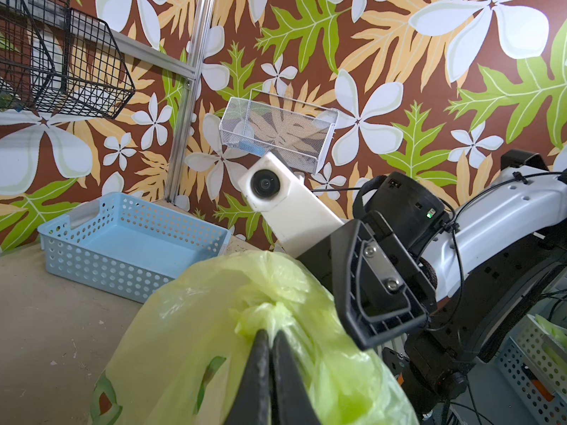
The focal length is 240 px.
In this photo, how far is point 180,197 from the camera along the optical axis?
33.56 inches

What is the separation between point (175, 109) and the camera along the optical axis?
28.21 inches

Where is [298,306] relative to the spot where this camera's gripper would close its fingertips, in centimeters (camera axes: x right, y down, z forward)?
(1.2, -1.2, 0.6)

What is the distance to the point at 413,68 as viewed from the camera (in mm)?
573

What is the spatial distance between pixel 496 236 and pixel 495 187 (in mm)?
60

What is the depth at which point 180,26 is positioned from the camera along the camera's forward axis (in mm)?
612

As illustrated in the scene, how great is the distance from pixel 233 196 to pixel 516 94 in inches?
29.12

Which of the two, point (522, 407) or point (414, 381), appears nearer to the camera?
point (414, 381)

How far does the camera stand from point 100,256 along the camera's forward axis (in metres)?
0.38

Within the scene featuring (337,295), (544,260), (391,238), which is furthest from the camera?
(544,260)

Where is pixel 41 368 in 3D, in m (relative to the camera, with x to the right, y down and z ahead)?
(-0.309, 0.186, 0.285)

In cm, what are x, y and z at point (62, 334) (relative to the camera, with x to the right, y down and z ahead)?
(-32.1, 16.5, 32.6)

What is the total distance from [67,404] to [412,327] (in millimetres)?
387

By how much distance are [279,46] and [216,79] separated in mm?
208

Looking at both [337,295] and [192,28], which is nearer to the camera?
[337,295]

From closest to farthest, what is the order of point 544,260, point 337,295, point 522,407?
point 337,295
point 544,260
point 522,407

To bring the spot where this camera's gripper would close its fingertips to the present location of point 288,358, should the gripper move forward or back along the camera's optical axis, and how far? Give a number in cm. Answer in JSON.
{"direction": "back", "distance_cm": 1.8}

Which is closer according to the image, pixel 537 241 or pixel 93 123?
pixel 537 241

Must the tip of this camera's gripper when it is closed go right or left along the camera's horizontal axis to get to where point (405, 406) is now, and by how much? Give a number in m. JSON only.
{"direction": "right", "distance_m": 0.056}

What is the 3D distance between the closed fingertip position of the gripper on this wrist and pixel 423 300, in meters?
0.12

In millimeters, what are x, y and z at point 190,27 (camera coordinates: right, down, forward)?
(-263, -486, 648)

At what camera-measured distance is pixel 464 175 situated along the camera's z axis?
1.980 feet

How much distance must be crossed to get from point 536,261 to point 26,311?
715mm

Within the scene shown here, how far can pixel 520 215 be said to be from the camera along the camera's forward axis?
10.84 inches

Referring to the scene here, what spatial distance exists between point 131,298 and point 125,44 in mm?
474

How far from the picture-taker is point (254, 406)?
0.06 metres

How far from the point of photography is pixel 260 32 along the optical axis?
642 millimetres
